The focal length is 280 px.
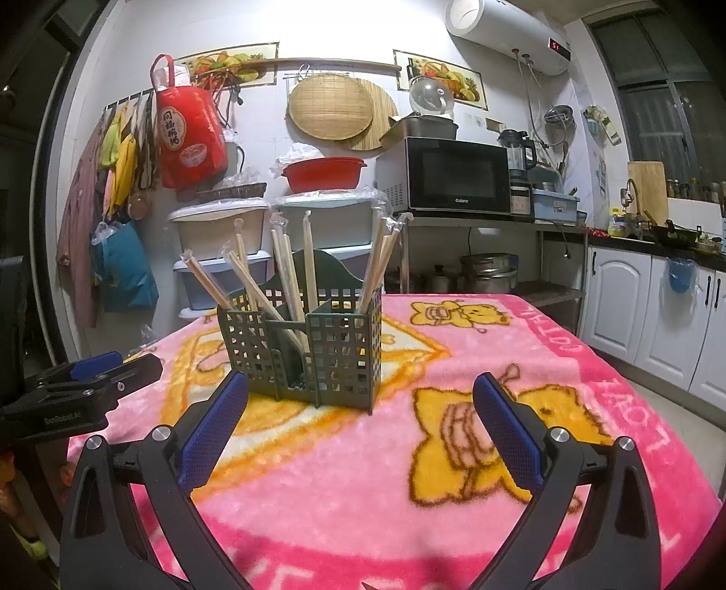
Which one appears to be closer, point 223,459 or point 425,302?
point 223,459

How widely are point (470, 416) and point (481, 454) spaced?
0.182ft

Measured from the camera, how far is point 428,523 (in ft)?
0.449

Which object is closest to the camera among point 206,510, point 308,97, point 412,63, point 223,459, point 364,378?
point 206,510

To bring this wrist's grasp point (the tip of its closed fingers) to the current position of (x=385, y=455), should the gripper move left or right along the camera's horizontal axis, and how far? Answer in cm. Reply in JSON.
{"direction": "right", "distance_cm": 2.0}

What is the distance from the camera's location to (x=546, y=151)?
137.6 cm

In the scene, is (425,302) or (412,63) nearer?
(425,302)

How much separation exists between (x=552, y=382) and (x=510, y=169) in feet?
3.570

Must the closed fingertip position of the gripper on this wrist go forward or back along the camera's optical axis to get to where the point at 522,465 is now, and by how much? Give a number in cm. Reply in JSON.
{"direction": "back", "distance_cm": 6.7}

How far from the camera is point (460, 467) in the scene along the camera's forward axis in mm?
185

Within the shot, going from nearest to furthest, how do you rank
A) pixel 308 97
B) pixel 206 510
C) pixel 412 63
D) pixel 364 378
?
pixel 206 510, pixel 364 378, pixel 308 97, pixel 412 63

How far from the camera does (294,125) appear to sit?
3.376 ft

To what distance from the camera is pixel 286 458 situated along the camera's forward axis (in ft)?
0.678

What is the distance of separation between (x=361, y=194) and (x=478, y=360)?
0.640 metres

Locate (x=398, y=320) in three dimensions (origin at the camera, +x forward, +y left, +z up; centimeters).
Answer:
(54.6, -7.5, -4.4)

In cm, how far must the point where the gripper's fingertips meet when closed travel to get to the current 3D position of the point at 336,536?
12.0

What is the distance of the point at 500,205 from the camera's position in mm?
872

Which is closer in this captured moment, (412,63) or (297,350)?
(297,350)

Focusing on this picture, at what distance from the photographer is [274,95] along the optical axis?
968mm

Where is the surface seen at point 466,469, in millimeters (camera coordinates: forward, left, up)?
(181, -85, -138)

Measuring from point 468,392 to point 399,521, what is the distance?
0.182 metres

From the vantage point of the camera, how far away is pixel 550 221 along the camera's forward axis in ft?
3.420

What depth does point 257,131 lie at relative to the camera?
39.23 inches

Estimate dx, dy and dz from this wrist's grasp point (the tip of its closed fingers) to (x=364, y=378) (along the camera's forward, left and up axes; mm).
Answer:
(140, -3, -43)

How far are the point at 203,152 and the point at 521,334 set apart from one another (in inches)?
43.14

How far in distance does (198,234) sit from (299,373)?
70.6 centimetres

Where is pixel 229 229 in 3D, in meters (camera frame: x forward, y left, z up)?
(0.787, 0.408, 0.215)
